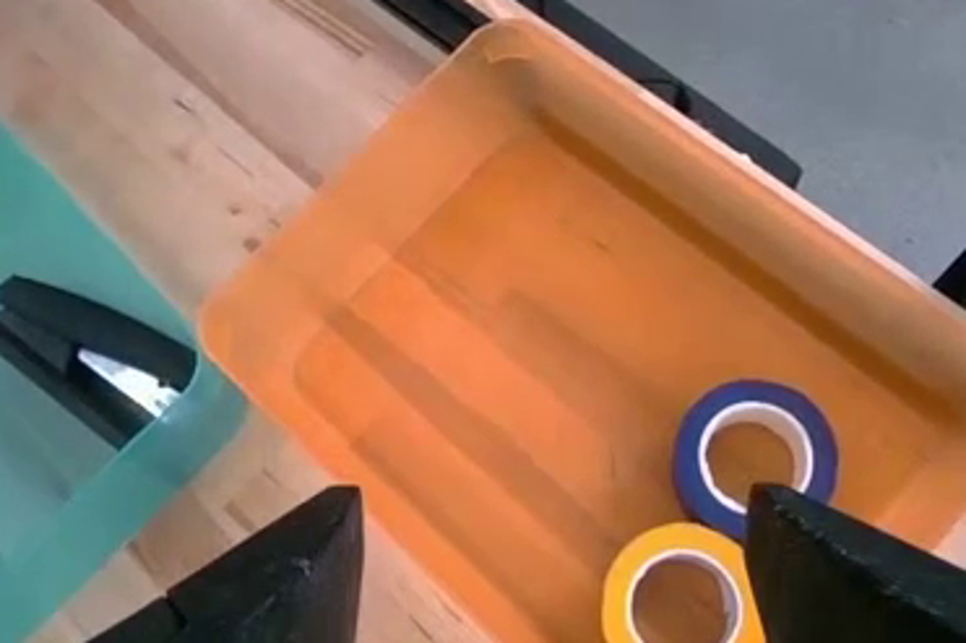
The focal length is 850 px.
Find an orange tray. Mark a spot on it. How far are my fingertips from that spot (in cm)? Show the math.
Where the fingertips would meet: at (567, 517), depth ≈ 10.9 cm
Orange tray: at (423, 357), depth ≈ 38.0 cm
Forward = object depth - fingertip depth = 38.0 - 10.9 = 27.1 cm
Right of the fingertips ≈ -3.9 cm
Down from the fingertips ≈ -2.6 cm
Straight-line distance = √(forward² + right² + down²) = √(27.1² + (-3.9)² + (-2.6)²) = 27.5 cm
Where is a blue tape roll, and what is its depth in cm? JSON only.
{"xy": [756, 454], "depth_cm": 34.6}
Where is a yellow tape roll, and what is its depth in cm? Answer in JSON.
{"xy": [686, 607], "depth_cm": 33.2}
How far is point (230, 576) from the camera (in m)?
0.08
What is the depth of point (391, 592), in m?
0.35
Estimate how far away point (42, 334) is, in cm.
38.4
